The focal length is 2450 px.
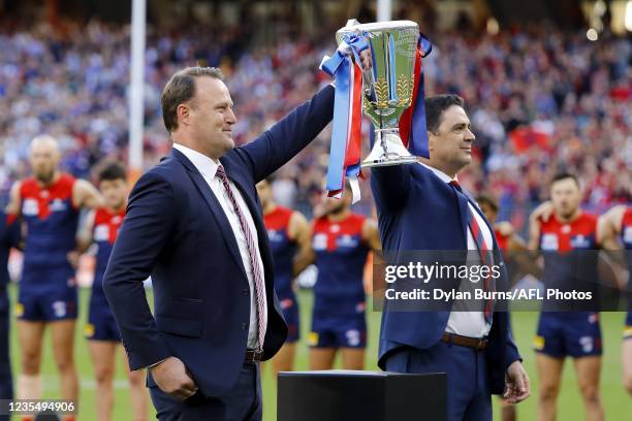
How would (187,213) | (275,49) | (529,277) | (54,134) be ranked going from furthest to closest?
1. (275,49)
2. (54,134)
3. (529,277)
4. (187,213)

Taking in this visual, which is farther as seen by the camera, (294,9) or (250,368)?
(294,9)

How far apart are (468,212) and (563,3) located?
57337mm

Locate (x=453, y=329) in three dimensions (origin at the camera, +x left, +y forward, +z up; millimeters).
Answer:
(-589, 10453, -510)

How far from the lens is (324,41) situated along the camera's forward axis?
61.4 m

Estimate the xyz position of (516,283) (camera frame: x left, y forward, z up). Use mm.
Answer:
(-1285, 15648, -466)

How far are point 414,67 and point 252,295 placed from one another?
154 centimetres

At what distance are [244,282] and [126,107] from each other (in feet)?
149

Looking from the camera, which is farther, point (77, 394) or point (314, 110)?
point (77, 394)

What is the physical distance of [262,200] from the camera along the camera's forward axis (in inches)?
809

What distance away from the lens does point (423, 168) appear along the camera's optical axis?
10789 millimetres

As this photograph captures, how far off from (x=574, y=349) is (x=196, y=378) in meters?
9.79

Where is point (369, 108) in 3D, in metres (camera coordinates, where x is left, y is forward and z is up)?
(-0.22, 10.00, 0.42)

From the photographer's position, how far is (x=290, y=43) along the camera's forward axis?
62500 mm

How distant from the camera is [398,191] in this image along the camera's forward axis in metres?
10.4

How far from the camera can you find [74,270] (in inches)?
792

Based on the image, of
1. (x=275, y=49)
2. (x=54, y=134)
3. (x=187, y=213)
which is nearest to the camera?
(x=187, y=213)

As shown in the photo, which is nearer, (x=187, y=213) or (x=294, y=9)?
(x=187, y=213)

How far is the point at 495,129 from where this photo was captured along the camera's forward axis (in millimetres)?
47875

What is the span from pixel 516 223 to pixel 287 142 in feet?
92.7

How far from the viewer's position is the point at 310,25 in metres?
71.4

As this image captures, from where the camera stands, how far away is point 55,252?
1983 cm

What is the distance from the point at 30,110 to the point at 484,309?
43.6 m
